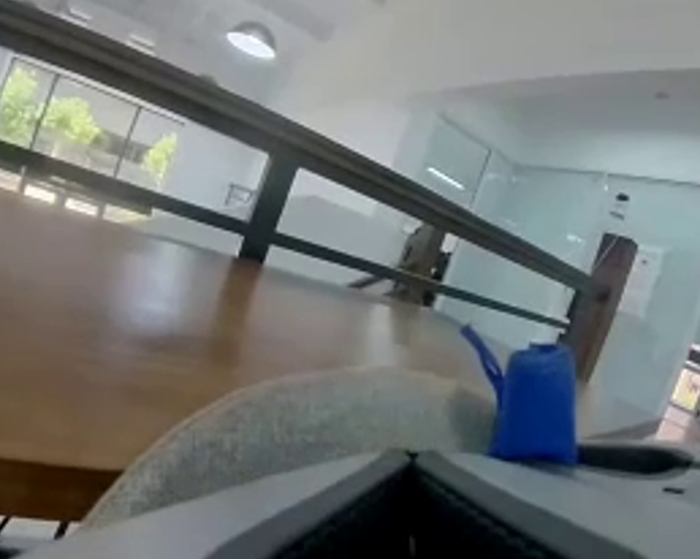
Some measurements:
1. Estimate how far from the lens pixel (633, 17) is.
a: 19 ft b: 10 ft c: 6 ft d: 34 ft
c
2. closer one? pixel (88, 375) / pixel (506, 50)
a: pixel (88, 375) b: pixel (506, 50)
a
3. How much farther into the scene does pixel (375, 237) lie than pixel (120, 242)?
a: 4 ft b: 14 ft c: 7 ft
c
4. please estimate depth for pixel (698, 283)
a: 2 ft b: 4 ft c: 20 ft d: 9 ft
d
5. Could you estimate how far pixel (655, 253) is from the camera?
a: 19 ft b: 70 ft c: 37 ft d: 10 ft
d
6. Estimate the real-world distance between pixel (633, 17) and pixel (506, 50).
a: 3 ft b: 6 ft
a
